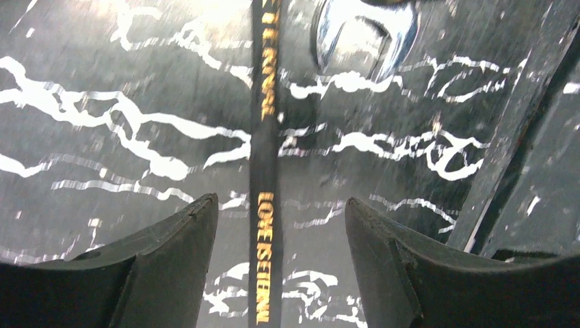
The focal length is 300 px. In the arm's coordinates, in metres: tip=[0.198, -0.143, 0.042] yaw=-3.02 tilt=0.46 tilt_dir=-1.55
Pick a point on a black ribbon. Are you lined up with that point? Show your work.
Black ribbon: pixel (267, 244)
Spot straight below the gripper: (278, 177)
Gap right in the picture ≈ -0.007 m
Gap up in the picture ≈ -0.050 m
Picture right, in the arm's axes = (cos(yaw), sin(yaw)) = (cos(-3.02), sin(-3.02)) = (-0.993, -0.121)
Picture up, in the arm's axes = (-sin(yaw), cos(yaw)) = (0.121, -0.993)
Move = gap right × picture right + gap up × picture up = -0.007 × (-0.993, -0.121) + (-0.050) × (0.121, -0.993) = (0.001, 0.050) m
Target = tip + move = (0.198, -0.143) + (0.001, 0.050) = (0.199, -0.093) m
Length of the move = √(0.001² + 0.050²) = 0.050 m
Lined up (within 0.02 m)? 0.050 ≥ 0.02, so no
